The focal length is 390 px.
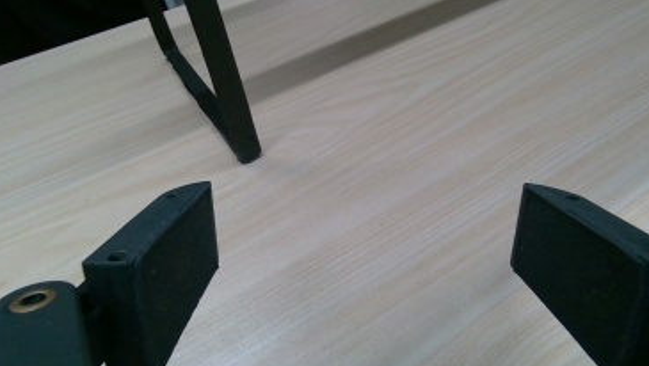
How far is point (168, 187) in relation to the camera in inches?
8.98

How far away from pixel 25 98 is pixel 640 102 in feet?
1.542

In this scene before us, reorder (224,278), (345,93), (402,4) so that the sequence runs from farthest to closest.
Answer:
1. (402,4)
2. (345,93)
3. (224,278)

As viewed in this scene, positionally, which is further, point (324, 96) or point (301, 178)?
point (324, 96)

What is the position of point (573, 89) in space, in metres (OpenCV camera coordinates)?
(0.154, -0.058, 0.234)

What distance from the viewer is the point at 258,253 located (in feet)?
0.595

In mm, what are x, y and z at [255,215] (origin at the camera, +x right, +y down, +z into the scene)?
(-36, 17, 200)

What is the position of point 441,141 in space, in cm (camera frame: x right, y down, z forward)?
(6.7, -2.4, 21.9)

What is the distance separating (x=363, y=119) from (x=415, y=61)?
0.080 metres

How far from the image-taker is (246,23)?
40.5cm

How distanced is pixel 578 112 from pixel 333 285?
174 millimetres

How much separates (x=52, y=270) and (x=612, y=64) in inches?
13.74

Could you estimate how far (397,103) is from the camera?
253mm

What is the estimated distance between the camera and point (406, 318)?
0.147 m

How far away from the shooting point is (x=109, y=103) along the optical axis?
317 mm

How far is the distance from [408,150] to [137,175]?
0.543 feet

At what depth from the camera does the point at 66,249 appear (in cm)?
20.3

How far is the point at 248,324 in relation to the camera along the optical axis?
0.156 meters

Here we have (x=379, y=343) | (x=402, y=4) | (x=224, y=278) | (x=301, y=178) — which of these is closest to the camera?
(x=379, y=343)

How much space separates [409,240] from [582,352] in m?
0.074

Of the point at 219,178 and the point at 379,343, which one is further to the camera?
the point at 219,178

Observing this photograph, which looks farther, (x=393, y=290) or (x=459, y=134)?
(x=459, y=134)

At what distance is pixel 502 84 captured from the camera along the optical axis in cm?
24.9
